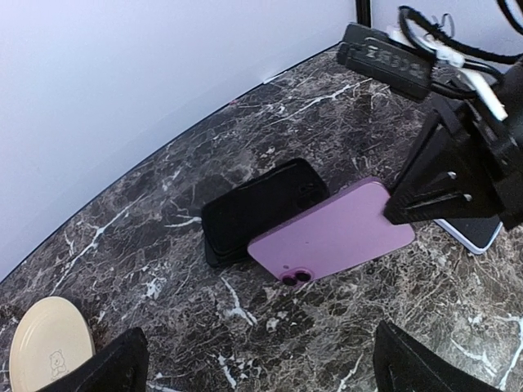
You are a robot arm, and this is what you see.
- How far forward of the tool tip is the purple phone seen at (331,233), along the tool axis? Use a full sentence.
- The axial distance from the jaws to the purple phone seen at (331,233) is 0.127 metres.
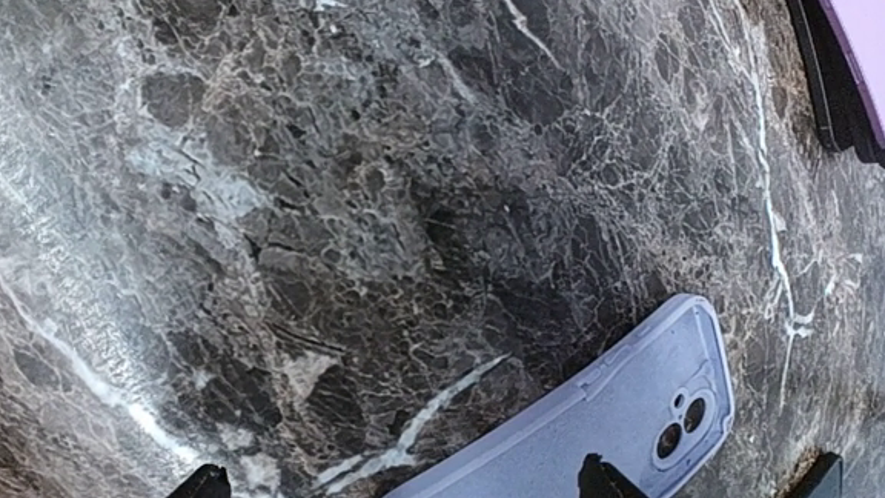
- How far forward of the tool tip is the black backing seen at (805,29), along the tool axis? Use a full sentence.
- The axial distance from the jaws to the black backing seen at (805,29) is 0.165 metres.
